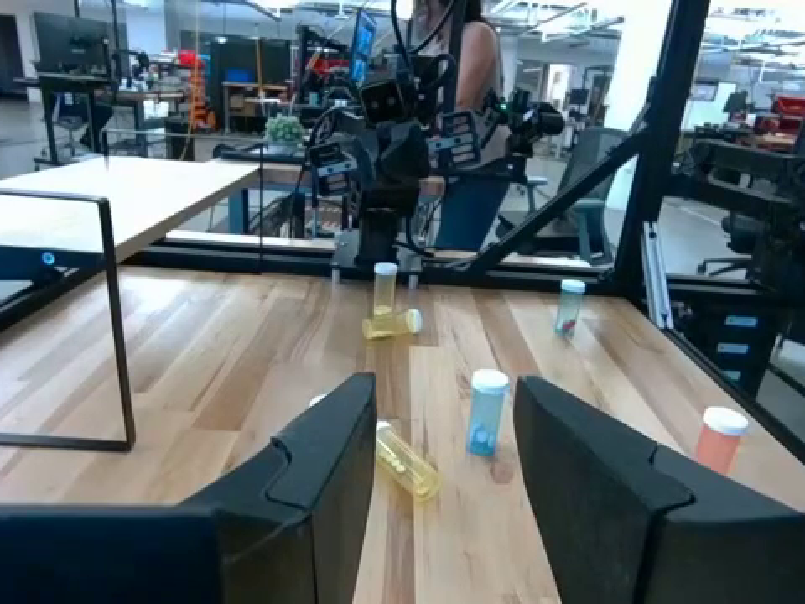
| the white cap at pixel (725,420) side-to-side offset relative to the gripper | right: 205 mm |
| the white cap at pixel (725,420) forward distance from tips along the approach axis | 221 mm |
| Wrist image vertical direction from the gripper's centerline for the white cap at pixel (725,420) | down |
